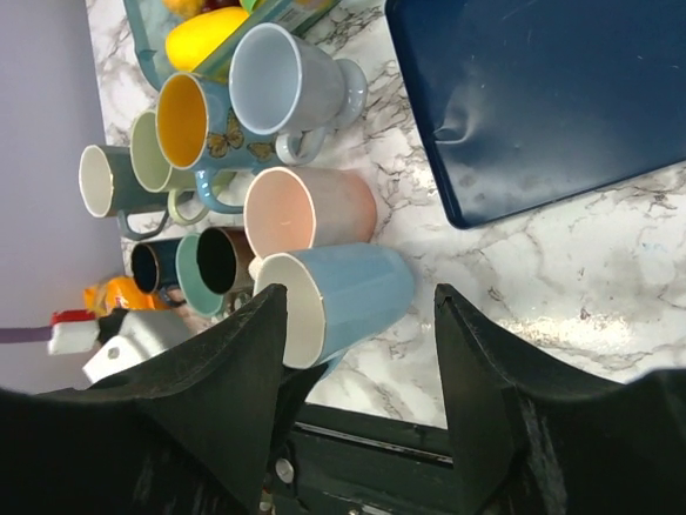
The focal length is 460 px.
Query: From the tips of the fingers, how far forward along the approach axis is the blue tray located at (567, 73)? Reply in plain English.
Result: Around 213 mm forward.
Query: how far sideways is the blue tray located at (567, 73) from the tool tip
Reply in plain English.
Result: Probably 141 mm to the right.
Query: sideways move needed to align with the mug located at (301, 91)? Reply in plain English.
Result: From here, 51 mm to the left.
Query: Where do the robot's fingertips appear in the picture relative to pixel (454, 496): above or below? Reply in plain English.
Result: The robot's fingertips appear above pixel (454, 496) in the picture.
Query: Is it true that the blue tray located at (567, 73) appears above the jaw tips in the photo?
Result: Yes.
